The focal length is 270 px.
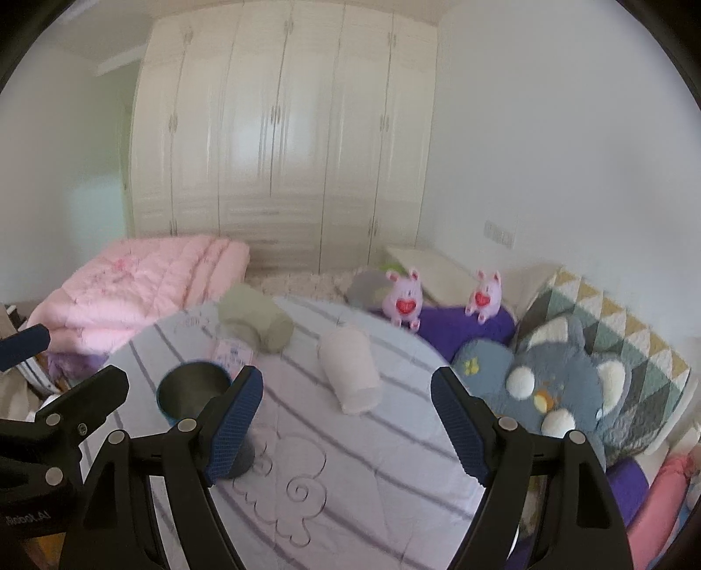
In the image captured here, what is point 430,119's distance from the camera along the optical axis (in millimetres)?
1719

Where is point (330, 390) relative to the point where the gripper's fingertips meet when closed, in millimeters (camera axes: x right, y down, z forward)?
(-20, 76, 199)

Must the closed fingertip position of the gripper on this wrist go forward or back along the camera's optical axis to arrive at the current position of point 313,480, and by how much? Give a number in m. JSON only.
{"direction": "forward", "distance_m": 0.087}

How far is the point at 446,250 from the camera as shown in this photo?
173.9cm

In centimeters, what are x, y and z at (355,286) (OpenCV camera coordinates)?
(5.1, -7.2, 137.0)

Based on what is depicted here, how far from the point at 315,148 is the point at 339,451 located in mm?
1930

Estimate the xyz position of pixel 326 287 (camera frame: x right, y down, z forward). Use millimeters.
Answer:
(-105, -76, 1546)

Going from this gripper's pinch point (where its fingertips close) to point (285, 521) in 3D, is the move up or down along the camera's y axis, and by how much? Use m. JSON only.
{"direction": "down", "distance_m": 0.154}

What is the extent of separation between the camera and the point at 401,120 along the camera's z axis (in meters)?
1.699

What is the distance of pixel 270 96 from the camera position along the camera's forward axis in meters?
1.448

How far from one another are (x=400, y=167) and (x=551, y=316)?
1.628m

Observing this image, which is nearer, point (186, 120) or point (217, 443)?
point (217, 443)

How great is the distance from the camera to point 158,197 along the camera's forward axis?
159.0cm

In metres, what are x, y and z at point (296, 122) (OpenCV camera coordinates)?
(-0.340, -1.259, 1.588)

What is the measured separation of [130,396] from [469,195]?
5.769 feet

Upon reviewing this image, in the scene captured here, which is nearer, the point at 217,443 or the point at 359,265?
the point at 217,443

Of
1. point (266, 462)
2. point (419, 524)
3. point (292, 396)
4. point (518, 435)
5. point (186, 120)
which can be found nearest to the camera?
point (518, 435)

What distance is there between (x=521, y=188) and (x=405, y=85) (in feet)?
4.216

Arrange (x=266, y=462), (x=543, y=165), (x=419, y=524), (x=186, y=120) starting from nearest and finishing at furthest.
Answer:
1. (x=419, y=524)
2. (x=266, y=462)
3. (x=543, y=165)
4. (x=186, y=120)

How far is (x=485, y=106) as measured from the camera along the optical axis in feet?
3.719

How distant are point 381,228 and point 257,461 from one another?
202.5 cm

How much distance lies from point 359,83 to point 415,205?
108.3 centimetres

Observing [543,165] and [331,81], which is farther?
[331,81]

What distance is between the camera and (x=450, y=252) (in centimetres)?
169.2

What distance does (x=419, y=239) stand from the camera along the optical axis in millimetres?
2104

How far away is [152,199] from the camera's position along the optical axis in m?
1.583

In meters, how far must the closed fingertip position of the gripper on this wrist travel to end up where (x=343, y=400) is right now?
0.169
